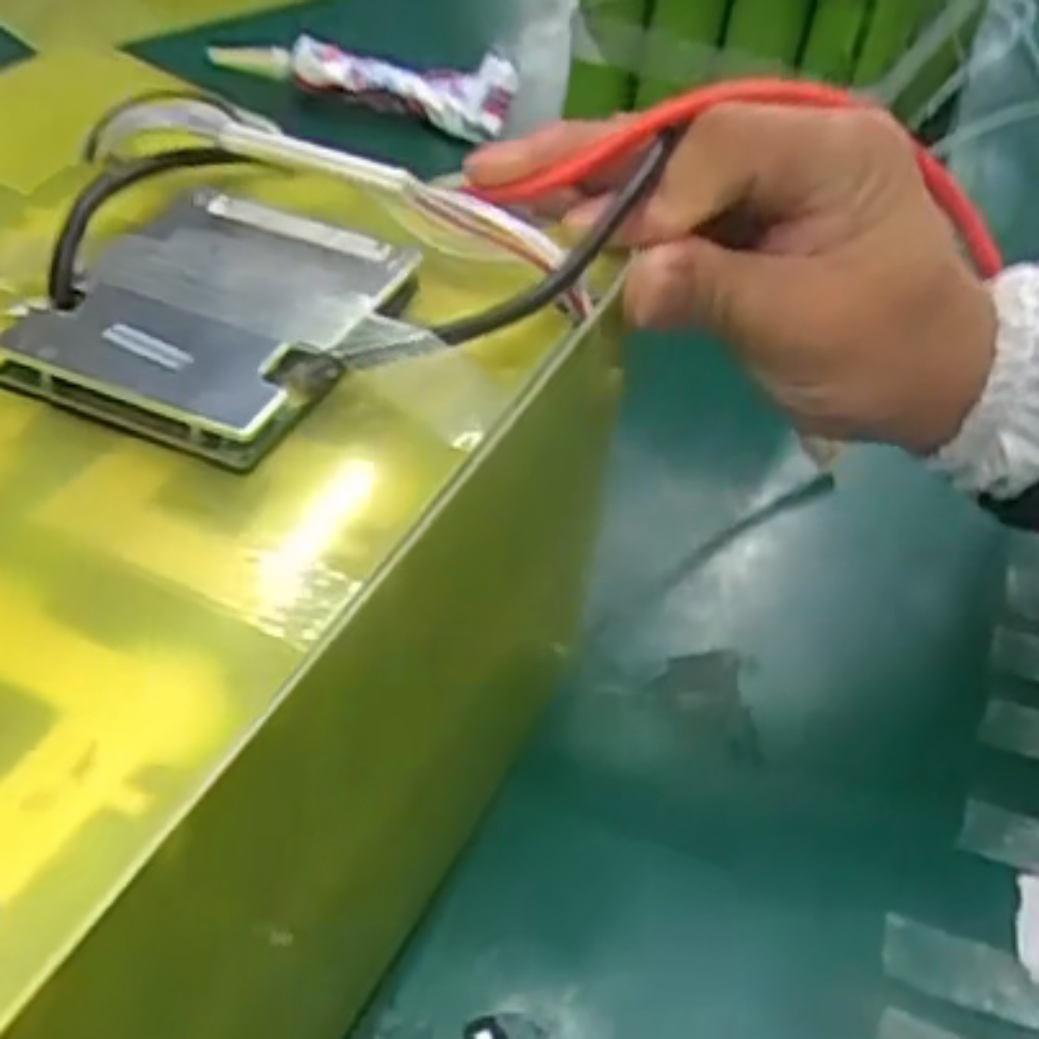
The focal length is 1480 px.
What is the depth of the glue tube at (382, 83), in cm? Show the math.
Opposite edges: (208, 59), (519, 88)
Physical size ≈ 16.1 cm
Apparent size = √((519 − 208)² + (88 − 59)²) = 312 px
Distance from the camera = focal length × physical size ÷ apparent size = 1480 × 16.1 ÷ 312 = 76.4 cm
